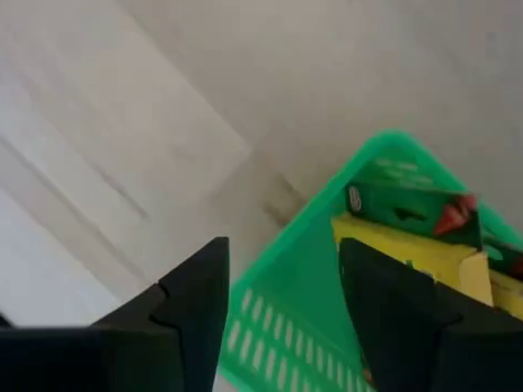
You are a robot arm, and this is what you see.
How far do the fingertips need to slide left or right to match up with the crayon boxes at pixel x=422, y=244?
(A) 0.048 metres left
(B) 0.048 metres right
(B)
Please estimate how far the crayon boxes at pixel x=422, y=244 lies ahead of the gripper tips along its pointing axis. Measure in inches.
0.6 inches.
